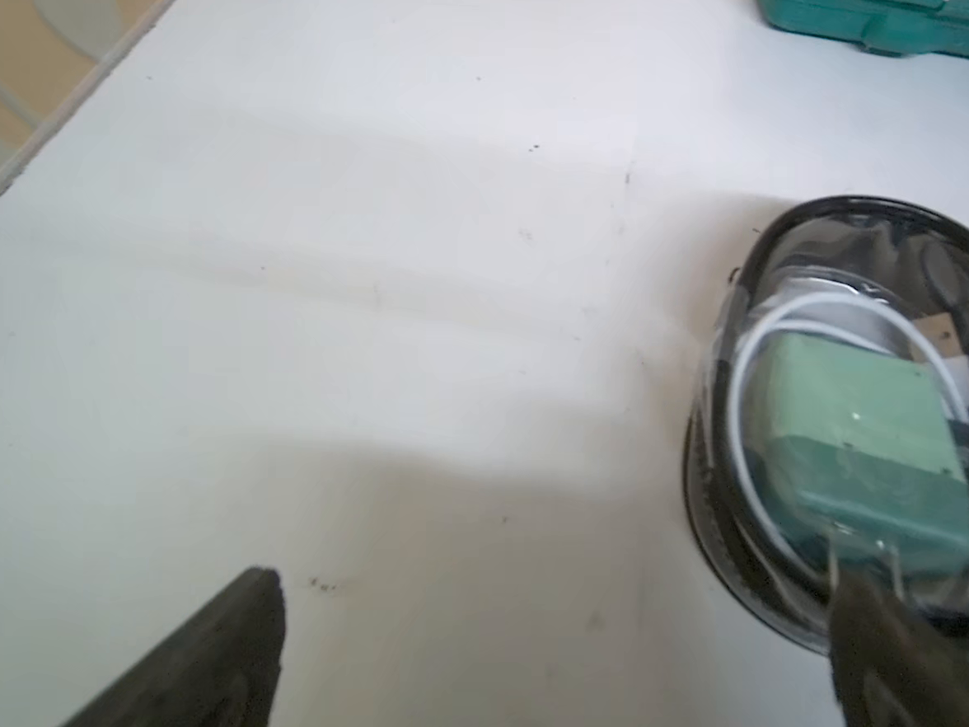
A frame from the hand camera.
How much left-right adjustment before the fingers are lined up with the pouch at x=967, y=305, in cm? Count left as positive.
-10.5
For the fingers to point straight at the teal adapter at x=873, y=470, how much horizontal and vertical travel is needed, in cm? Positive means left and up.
-6.6, +0.4
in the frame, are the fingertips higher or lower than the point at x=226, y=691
higher
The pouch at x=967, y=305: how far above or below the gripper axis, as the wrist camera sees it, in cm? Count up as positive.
+2.0
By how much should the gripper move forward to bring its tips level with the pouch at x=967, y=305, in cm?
6.1
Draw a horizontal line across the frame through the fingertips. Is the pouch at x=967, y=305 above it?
yes
